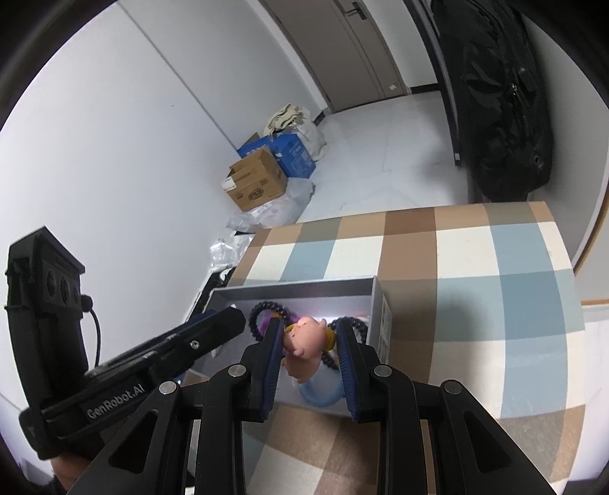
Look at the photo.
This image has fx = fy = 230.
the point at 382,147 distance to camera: 122 cm
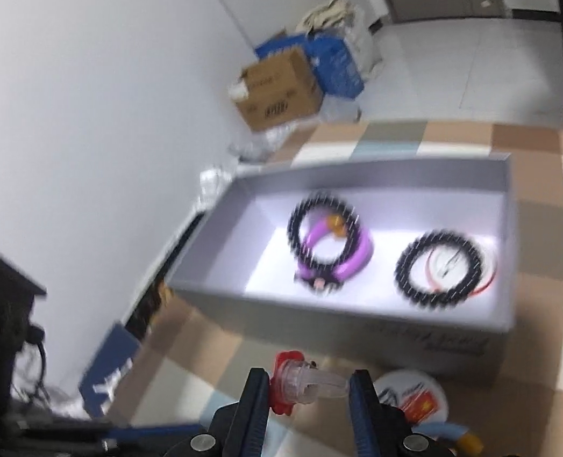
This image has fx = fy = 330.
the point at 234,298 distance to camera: 16 cm
